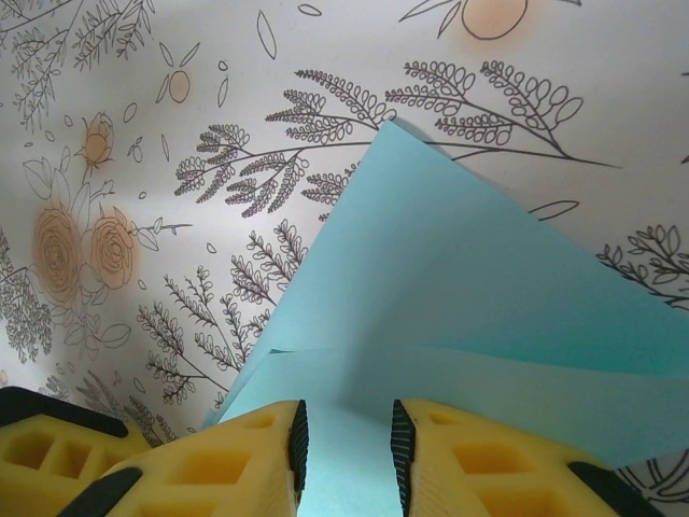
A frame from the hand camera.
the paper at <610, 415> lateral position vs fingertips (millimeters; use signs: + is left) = -45
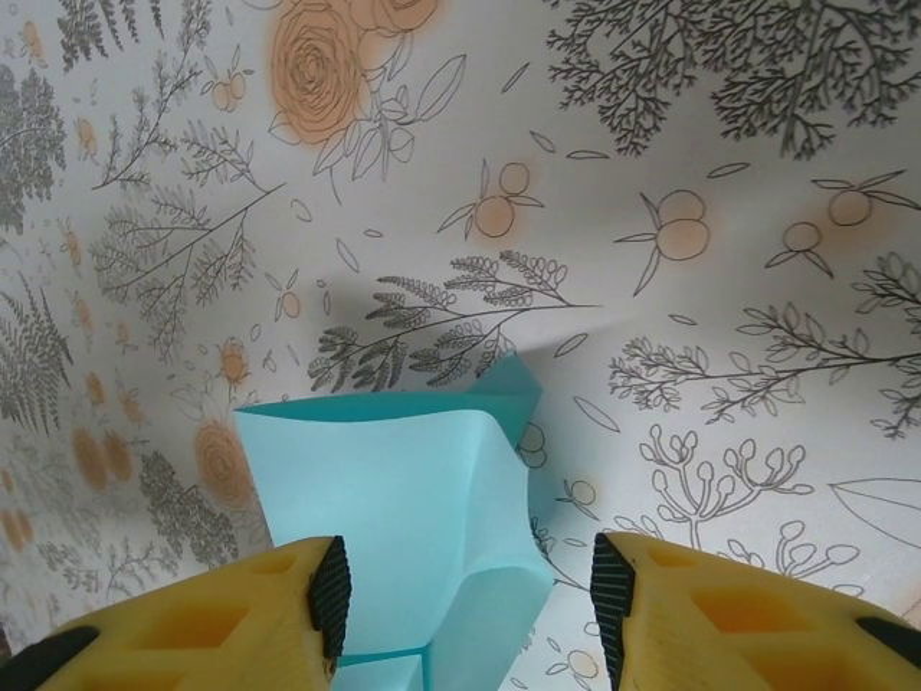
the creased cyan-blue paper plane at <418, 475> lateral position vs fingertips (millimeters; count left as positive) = +14
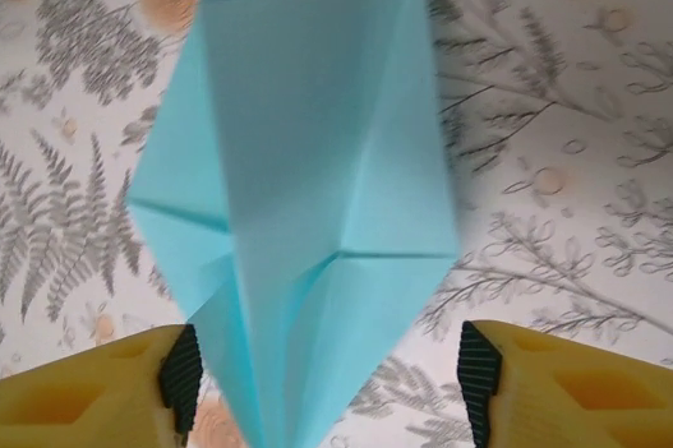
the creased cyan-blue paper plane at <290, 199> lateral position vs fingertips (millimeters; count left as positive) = +12
